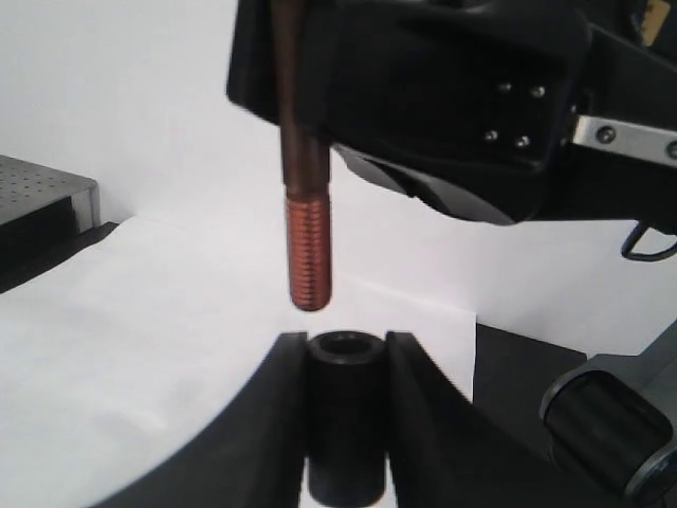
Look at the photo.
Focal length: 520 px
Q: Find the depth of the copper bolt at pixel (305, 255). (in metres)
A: 0.12 metres.
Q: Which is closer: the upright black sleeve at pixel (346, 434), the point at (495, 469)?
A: The point at (495, 469).
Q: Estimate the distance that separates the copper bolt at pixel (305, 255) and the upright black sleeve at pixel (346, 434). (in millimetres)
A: 40 millimetres.
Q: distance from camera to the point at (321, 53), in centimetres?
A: 11 centimetres.
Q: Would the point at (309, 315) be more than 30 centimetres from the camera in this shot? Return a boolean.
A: True
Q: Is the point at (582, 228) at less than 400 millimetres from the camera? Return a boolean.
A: False
